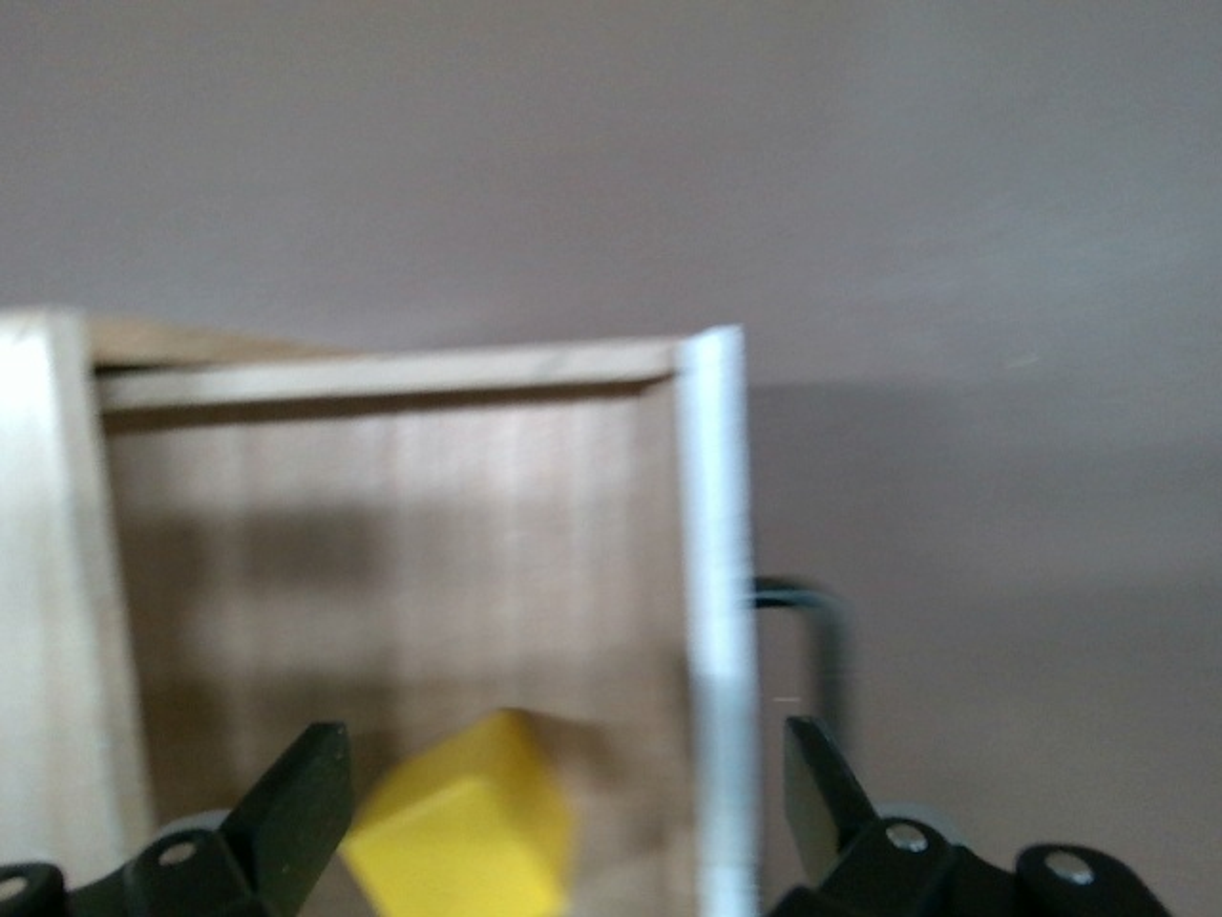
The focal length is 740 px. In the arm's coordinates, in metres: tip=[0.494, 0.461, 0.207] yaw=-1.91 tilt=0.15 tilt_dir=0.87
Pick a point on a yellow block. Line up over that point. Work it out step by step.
Yellow block: at (463, 828)
Going straight down, the gripper lands at: (615, 624)
Error right in the image ~ -0.030 m
Error up in the image ~ -0.032 m
Image right, in the arm's axes = (cos(yaw), sin(yaw)) = (cos(-1.91), sin(-1.91)) = (-0.333, -0.943)
Image up, in the arm's axes = (-sin(yaw), cos(yaw)) = (0.943, -0.333)
Move = error right * image right + error up * image up = -0.030 * (-0.333, -0.943) + (-0.032) * (0.943, -0.333) = (-0.020, 0.039) m
New position = tip + move = (0.494, 0.461) + (-0.020, 0.039) = (0.474, 0.500) m
Length of the move = sqrt((-0.020)**2 + 0.039**2) = 0.044 m
Lined up to begin with (within 0.02 m)? 0.044 >= 0.02, so no
